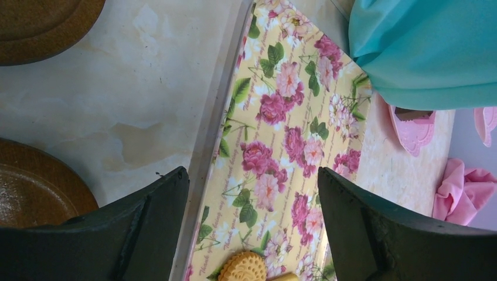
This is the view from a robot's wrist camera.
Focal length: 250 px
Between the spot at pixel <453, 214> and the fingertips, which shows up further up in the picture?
The fingertips
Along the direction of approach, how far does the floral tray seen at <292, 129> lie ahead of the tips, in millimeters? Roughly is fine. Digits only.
89
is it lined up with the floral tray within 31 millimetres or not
No
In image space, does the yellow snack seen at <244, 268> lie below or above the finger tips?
Below
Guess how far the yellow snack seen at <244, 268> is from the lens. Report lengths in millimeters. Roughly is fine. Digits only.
208
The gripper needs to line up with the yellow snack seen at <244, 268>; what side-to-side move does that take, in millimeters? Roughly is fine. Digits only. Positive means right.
-7
